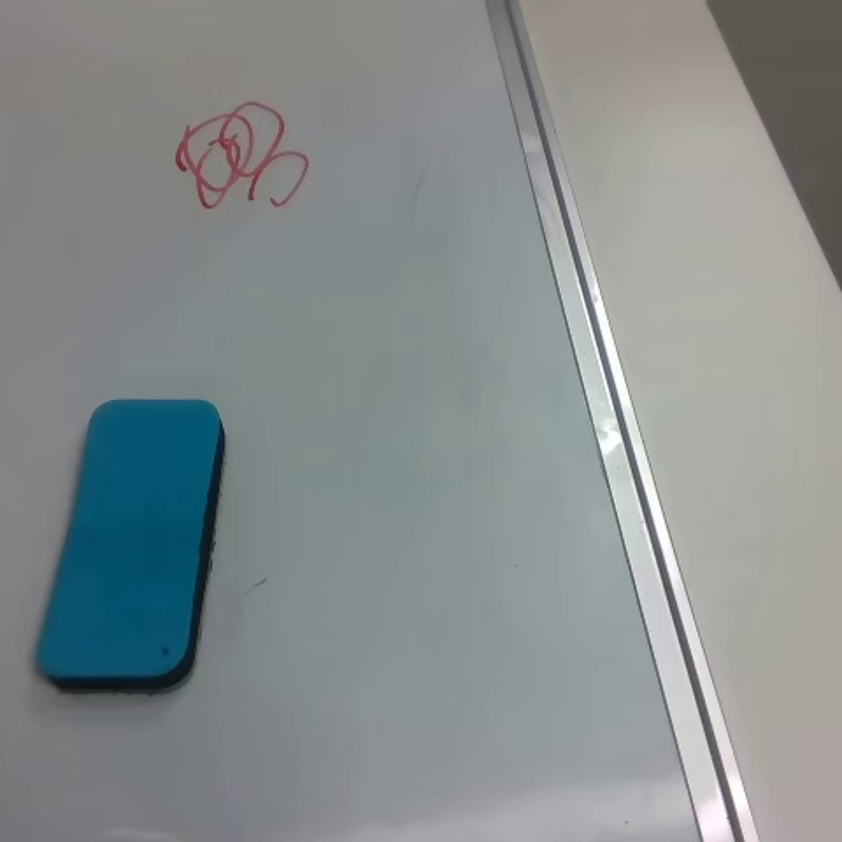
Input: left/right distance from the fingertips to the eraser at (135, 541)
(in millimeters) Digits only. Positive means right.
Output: -105
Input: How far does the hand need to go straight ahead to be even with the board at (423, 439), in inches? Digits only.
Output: 13
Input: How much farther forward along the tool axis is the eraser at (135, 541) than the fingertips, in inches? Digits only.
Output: 10
